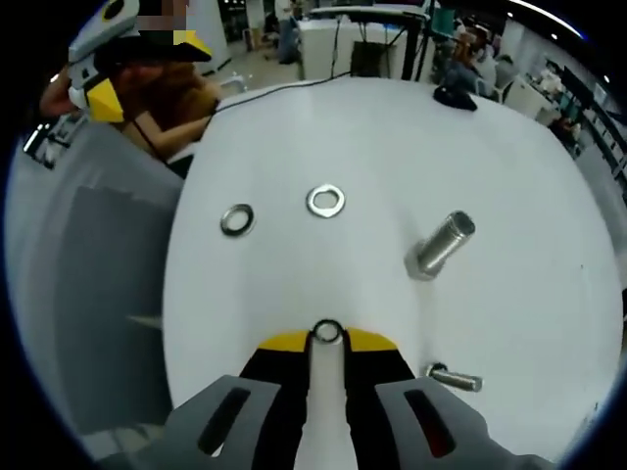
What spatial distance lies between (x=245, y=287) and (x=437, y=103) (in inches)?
16.94

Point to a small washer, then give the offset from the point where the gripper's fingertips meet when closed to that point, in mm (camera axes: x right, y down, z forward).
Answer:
(328,334), offset (2, 6, 11)

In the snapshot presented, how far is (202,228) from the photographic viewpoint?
18.4 centimetres

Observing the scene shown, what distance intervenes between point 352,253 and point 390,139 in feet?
0.531

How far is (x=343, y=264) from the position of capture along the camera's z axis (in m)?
0.161

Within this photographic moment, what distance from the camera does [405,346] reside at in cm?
12.9

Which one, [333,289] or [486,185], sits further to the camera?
[486,185]

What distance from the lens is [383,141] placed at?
22.6 centimetres

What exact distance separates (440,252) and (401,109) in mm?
268

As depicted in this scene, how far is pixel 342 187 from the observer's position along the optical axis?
195mm

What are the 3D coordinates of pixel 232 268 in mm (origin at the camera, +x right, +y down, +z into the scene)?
(-74, 25, 164)

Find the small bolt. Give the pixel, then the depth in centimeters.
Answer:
(453, 376), 9.1 centimeters

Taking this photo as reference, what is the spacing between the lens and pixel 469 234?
94 mm

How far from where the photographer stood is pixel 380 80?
0.326 meters

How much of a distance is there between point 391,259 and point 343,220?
53mm

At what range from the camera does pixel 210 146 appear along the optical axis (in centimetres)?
24.8

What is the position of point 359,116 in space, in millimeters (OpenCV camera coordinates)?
(55, -175, 255)

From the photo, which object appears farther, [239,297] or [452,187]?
[452,187]

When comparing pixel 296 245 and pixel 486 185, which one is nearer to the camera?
pixel 296 245
